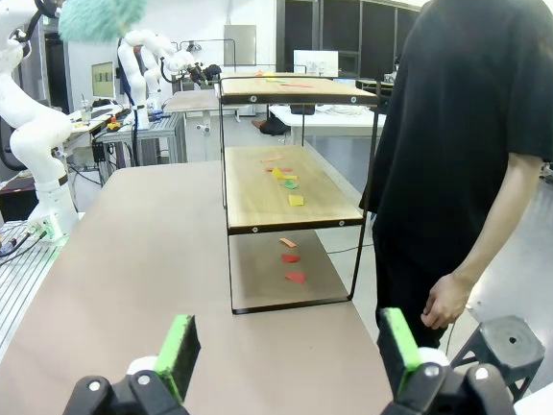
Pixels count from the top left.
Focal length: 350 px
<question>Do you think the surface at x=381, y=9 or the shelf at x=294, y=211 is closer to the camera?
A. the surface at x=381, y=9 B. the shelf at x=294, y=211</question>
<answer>B. the shelf at x=294, y=211</answer>
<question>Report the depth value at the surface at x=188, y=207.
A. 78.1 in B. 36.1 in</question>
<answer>B. 36.1 in</answer>
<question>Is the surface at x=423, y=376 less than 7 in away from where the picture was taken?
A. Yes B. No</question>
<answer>A. Yes</answer>
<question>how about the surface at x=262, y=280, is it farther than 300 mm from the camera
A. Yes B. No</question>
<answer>A. Yes</answer>
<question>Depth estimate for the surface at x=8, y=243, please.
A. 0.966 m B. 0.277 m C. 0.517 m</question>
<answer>A. 0.966 m</answer>
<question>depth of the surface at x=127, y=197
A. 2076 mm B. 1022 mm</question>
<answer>B. 1022 mm</answer>
